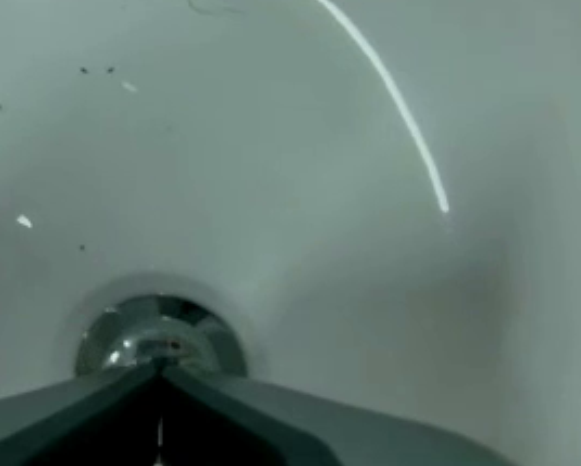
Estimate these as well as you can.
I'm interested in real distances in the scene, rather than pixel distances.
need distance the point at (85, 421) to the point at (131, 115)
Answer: Close to 0.116 m.
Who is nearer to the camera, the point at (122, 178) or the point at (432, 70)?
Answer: I'd say the point at (122, 178).
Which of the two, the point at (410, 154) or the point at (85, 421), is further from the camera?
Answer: That would be the point at (410, 154).
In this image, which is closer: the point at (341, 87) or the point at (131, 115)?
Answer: That would be the point at (131, 115).
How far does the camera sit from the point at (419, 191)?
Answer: Somewhere near 0.154 m.
